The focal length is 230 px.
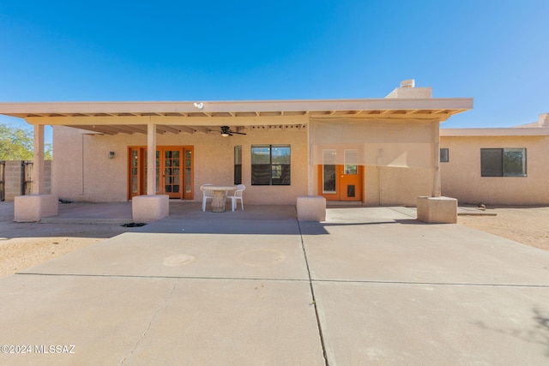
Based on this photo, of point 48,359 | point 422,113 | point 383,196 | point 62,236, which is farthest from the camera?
point 383,196

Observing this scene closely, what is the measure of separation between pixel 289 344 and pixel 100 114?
763cm

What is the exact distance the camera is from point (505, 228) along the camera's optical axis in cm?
568

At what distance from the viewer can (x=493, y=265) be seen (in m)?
3.18

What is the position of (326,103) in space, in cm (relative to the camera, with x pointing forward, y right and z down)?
(570, 127, -196)

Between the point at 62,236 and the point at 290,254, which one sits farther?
the point at 62,236

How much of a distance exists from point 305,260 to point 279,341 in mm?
1695

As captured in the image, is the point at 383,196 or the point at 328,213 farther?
the point at 383,196

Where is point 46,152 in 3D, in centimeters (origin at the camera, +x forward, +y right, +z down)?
(2789, -2736, -371)

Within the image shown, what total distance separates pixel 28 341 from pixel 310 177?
549 cm

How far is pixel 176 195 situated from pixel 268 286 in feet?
27.2

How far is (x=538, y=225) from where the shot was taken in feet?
19.3

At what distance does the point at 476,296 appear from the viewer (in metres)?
2.36

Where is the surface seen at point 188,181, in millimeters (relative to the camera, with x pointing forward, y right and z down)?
(9812, -3643, -73)

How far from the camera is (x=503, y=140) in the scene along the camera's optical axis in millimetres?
9391

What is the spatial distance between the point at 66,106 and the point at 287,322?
756 centimetres

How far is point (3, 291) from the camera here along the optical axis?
8.00ft

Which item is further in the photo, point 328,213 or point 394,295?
point 328,213

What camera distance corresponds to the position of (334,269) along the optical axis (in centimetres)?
304

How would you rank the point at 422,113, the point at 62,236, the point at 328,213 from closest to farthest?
the point at 62,236 → the point at 422,113 → the point at 328,213

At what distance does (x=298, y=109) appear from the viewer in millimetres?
5762

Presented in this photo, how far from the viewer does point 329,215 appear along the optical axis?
688cm

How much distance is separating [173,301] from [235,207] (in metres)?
5.80
